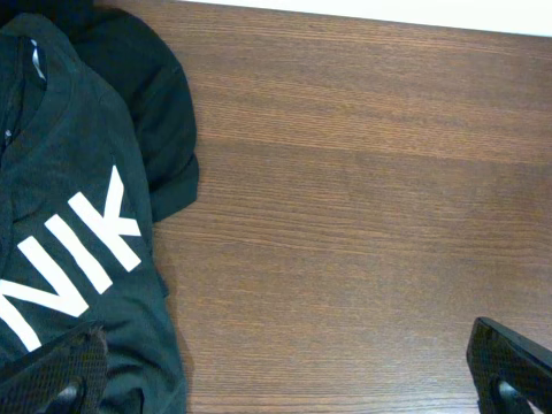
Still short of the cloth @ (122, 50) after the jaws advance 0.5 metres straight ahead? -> No
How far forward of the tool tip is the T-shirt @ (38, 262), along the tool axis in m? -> The T-shirt @ (38, 262) is 0.205 metres ahead.
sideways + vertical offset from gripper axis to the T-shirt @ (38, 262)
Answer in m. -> Move 0.226 metres to the left and 0.118 metres down.
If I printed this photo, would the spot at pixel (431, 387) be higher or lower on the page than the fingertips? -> In the photo, the spot at pixel (431, 387) appears lower than the fingertips.
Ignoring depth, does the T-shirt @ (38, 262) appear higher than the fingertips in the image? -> Yes.
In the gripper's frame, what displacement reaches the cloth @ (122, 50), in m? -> Using the gripper's own axes, the move from the fingertips to the cloth @ (122, 50) is 0.171 metres to the left, 0.050 metres up and 0.337 metres forward.
